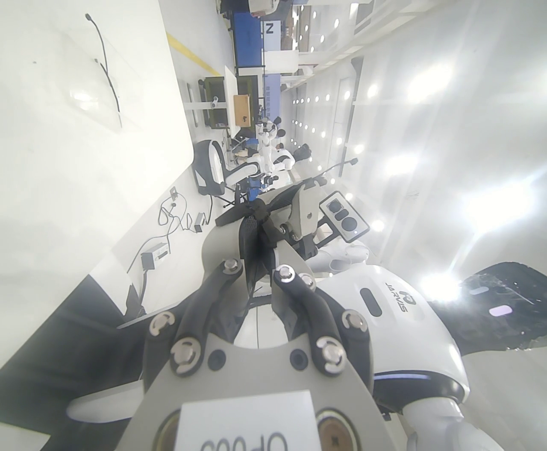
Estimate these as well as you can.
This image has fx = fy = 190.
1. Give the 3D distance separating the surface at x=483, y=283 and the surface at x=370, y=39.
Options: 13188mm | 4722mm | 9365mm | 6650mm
6650mm
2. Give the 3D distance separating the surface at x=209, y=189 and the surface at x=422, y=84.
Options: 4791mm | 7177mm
4791mm
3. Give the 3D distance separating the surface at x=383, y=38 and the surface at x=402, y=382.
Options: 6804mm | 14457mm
6804mm
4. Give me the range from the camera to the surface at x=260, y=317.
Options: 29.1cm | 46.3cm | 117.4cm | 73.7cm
46.3cm
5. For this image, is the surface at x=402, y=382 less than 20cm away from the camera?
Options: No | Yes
No
